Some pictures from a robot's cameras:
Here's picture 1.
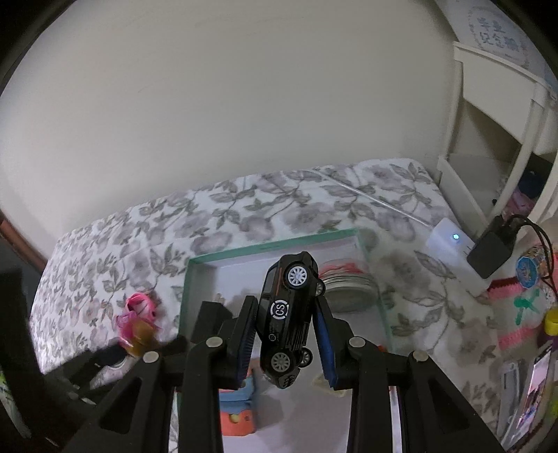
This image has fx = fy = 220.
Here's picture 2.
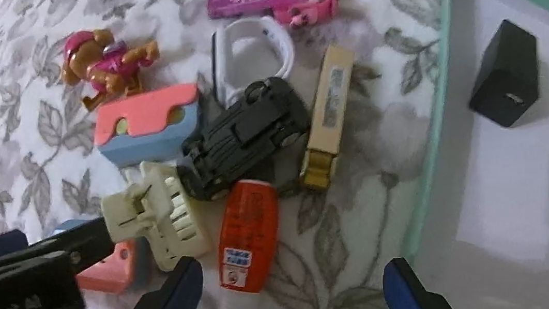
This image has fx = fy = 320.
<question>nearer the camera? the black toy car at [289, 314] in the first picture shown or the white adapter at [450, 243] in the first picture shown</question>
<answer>Going with the black toy car.</answer>
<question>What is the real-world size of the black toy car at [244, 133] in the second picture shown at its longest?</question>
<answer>0.073 m end to end.</answer>
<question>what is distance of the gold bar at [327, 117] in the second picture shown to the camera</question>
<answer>I'd estimate 0.155 m.</answer>
